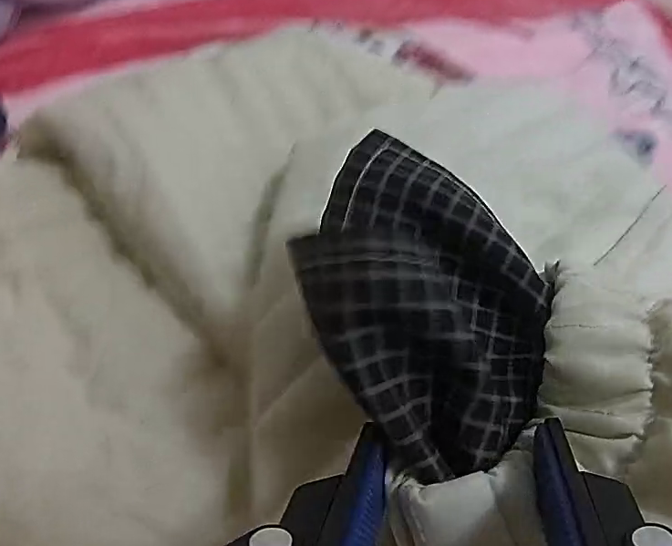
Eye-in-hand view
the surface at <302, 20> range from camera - 46.1 cm.
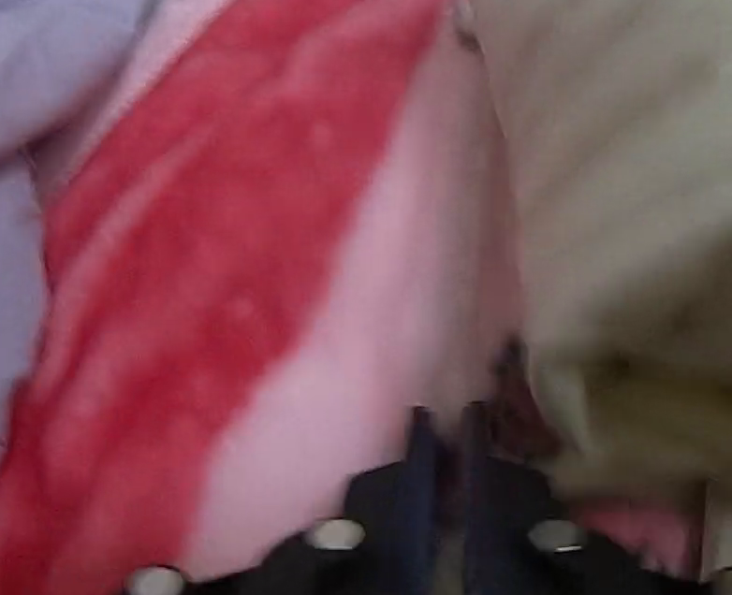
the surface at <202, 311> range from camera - 15.9 cm.
